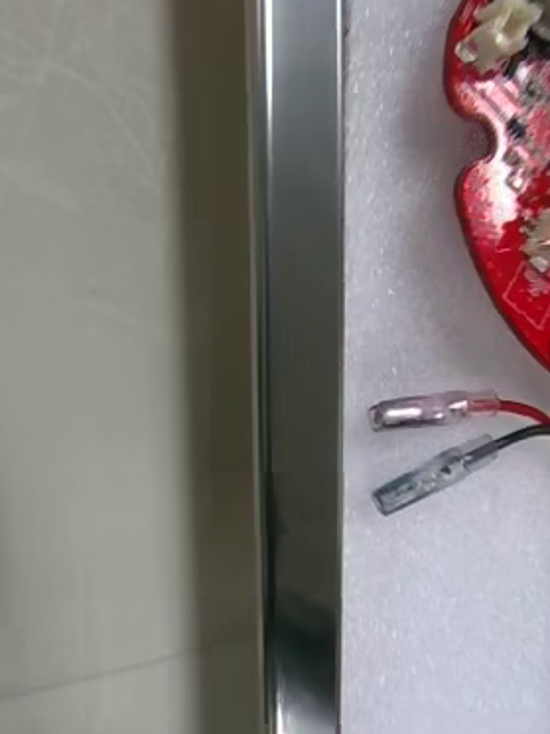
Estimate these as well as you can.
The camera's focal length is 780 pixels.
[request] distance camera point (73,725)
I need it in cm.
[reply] 12.8
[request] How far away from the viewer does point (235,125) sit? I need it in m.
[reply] 0.127
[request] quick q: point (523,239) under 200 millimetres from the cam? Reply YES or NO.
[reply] YES
